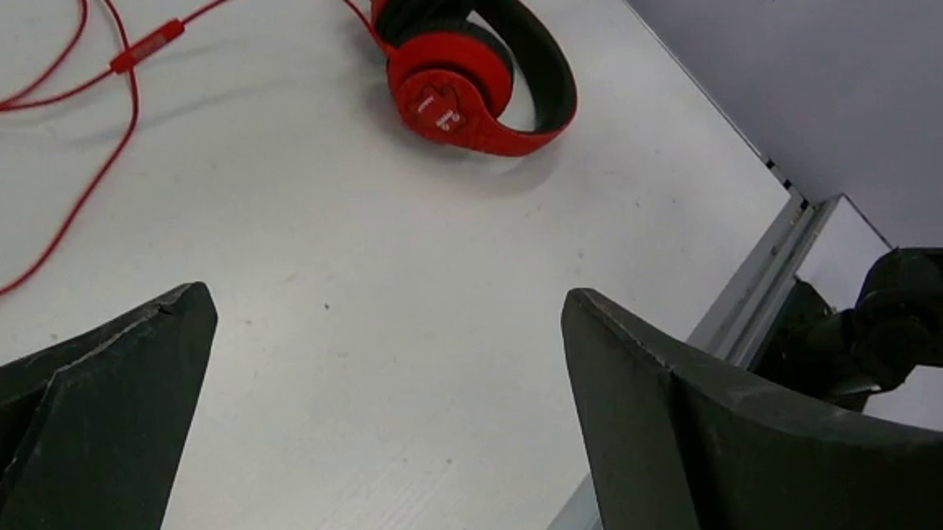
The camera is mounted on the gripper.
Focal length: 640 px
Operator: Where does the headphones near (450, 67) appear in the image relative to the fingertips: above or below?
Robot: above
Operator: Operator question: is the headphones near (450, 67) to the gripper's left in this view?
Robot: nope
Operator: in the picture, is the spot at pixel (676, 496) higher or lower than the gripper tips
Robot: lower
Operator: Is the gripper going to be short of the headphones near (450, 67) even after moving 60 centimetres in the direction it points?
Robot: nope
